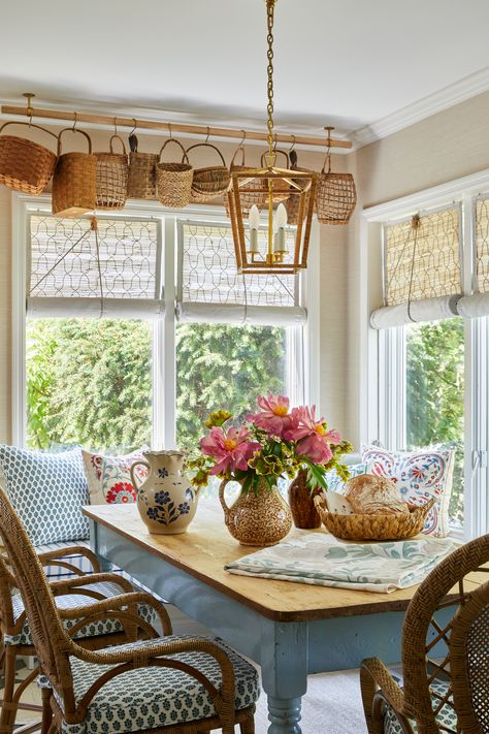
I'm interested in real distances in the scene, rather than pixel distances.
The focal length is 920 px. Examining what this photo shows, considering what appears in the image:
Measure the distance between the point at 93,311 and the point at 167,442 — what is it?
0.83 m

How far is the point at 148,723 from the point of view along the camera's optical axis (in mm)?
2061

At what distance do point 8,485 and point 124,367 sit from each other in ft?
3.57

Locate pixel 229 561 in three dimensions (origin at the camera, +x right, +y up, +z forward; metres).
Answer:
(-0.04, -0.50, 2.38)

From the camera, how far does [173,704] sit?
2.09 metres

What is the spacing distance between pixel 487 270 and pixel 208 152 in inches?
68.9

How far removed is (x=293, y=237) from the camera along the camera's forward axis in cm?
557

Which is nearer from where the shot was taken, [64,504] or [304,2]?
[304,2]

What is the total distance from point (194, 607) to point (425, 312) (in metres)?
2.82

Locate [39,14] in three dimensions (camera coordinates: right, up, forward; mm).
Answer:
(-804, 1382, 3598)

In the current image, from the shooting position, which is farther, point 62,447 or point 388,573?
point 62,447

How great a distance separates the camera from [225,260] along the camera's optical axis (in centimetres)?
531

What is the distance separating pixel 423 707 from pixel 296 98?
363cm

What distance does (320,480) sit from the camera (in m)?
2.68

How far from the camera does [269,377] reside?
5438mm

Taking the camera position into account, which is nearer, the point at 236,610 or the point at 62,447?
the point at 236,610

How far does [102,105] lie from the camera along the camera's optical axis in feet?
15.6

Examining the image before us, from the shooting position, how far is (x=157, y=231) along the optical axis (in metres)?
5.14

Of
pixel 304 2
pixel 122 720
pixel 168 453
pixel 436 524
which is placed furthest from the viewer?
pixel 436 524

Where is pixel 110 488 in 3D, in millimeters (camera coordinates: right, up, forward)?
(-668, -608, 4578)

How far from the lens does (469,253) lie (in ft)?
14.7

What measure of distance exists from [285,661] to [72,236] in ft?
11.5

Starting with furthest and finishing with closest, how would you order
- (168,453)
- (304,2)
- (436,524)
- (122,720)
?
(436,524)
(304,2)
(168,453)
(122,720)
